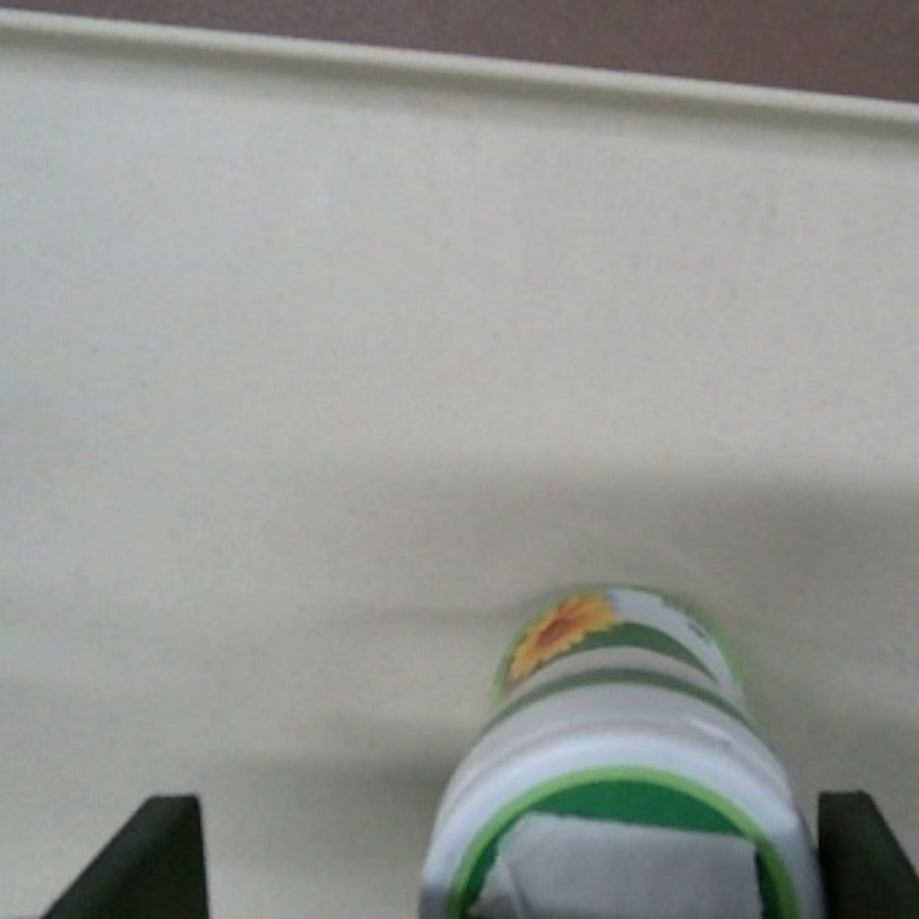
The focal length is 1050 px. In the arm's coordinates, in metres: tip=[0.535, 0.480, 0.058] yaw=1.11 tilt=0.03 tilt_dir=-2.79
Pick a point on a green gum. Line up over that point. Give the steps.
Green gum: at (624, 901)
Going straight down, the gripper lands at: (516, 802)
Error right in the picture: about 0.017 m
Error up in the picture: about -0.004 m
Picture right, in the arm's axes = (cos(yaw), sin(yaw)) = (cos(1.11), sin(1.11)) = (0.445, 0.896)
Picture up, in the arm's axes = (-sin(yaw), cos(yaw)) = (-0.896, 0.445)
Move = error right * picture right + error up * picture up = 0.017 * (0.445, 0.896) + (-0.004) * (-0.896, 0.445) = (0.011, 0.013) m
Target = tip + move = (0.535, 0.480) + (0.011, 0.013) = (0.546, 0.493) m
Length of the move = sqrt(0.011^2 + 0.013^2) = 0.017 m
Lined up before the move (within 0.02 m)? 0.017 < 0.02, so yes
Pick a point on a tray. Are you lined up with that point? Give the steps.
Tray: at (82, 416)
Going straight down, the gripper lands at: (516, 802)
Error right in the picture: about -0.092 m
Error up in the picture: about 0.055 m
Picture right, in the arm's axes = (cos(yaw), sin(yaw)) = (cos(1.11), sin(1.11)) = (0.445, 0.896)
Picture up, in the arm's axes = (-sin(yaw), cos(yaw)) = (-0.896, 0.445)
Move = error right * picture right + error up * picture up = -0.092 * (0.445, 0.896) + 0.055 * (-0.896, 0.445) = (-0.090, -0.058) m
Target = tip + move = (0.535, 0.480) + (-0.090, -0.058) = (0.445, 0.422) m
Length of the move = sqrt((-0.090)^2 + (-0.058)^2) = 0.107 m
Lined up (within 0.02 m)? 0.107 >= 0.02, so no
